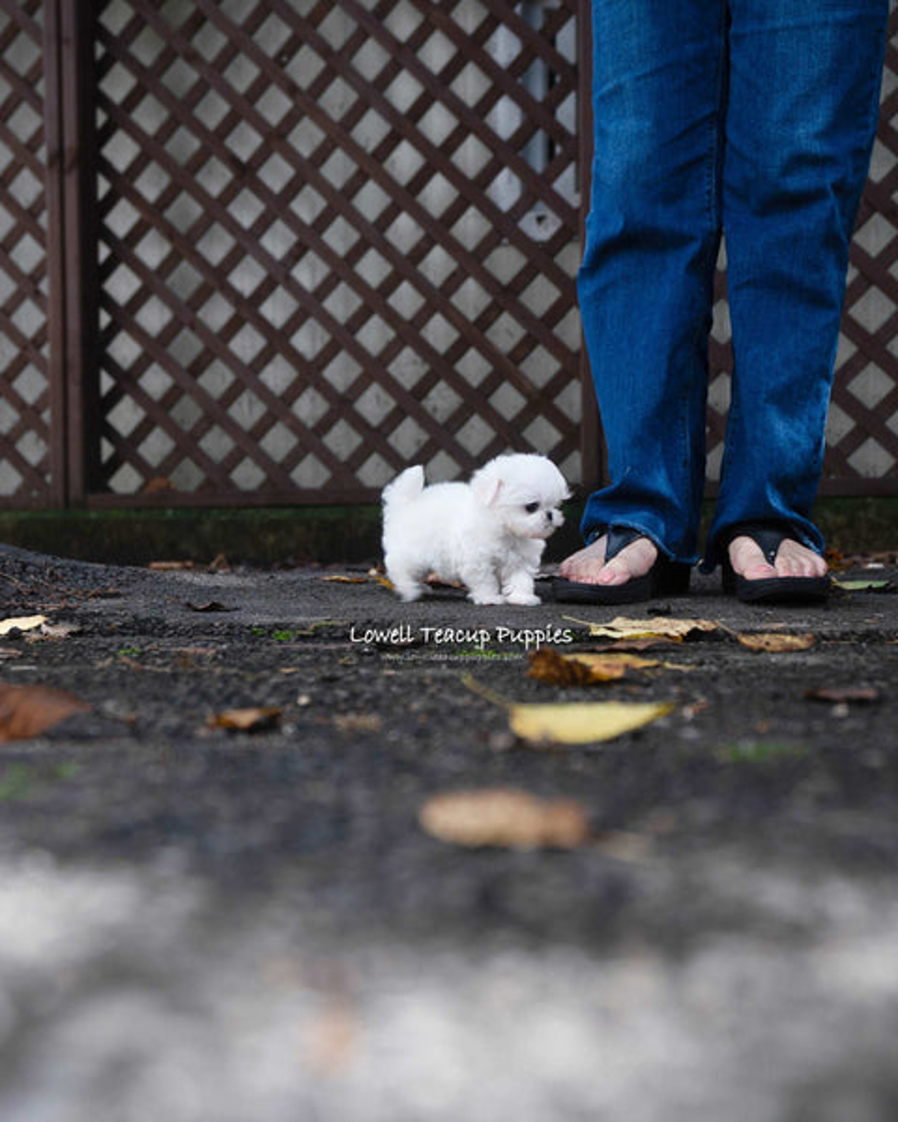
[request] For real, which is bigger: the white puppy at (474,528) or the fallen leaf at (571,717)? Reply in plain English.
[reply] In real life, the white puppy.
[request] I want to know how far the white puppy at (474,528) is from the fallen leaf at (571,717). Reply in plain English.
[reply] Somewhere around 2.5 feet.
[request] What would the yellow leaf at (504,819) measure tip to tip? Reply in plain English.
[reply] My estimate is 0.3 feet.
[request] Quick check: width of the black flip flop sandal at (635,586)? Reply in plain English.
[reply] Around 0.3 feet across.
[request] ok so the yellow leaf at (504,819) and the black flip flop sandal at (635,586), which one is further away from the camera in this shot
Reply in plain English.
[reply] The black flip flop sandal is the farther one.
